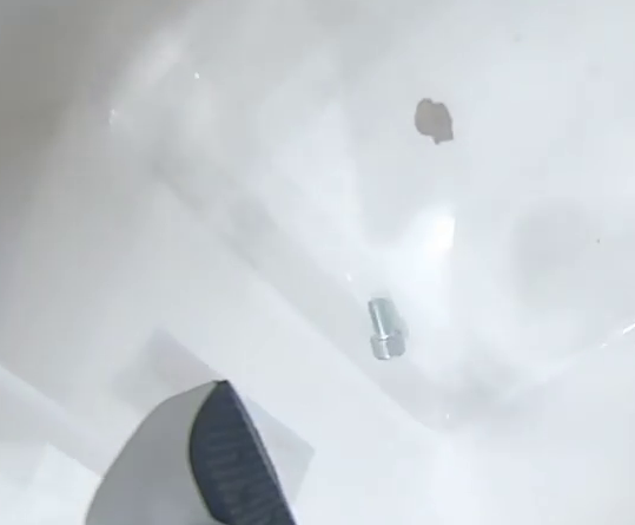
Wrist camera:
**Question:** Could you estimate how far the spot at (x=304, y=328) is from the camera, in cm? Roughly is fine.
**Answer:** 23

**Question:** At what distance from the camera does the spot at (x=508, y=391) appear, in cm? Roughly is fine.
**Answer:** 23

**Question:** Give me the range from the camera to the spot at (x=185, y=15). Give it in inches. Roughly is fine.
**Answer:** 8

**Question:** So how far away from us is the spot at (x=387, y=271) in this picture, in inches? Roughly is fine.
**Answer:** 9

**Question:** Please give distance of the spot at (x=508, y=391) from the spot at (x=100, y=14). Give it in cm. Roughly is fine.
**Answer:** 18

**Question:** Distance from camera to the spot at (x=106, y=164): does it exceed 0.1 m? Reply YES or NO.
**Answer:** YES

